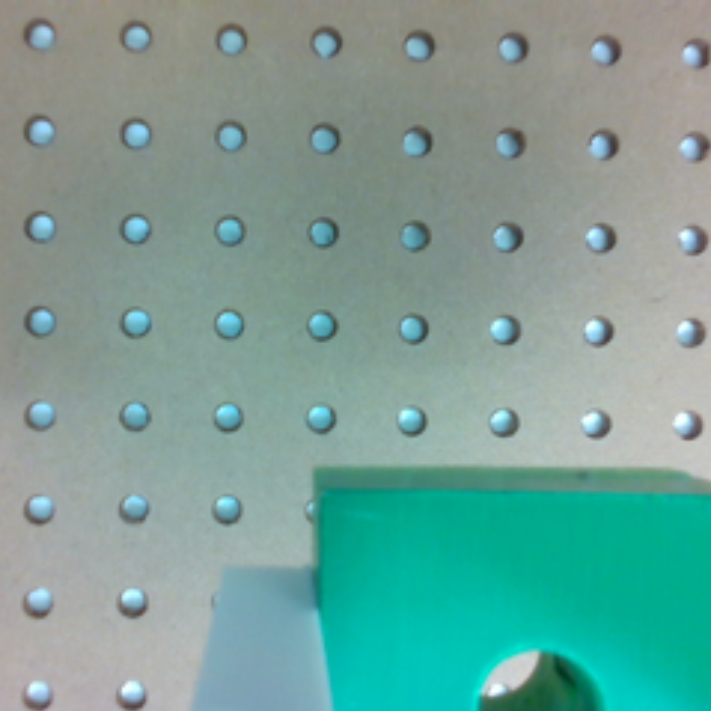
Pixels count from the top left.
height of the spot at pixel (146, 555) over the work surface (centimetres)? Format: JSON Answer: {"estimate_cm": 0.0}
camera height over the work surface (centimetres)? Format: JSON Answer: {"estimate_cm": 24.9}
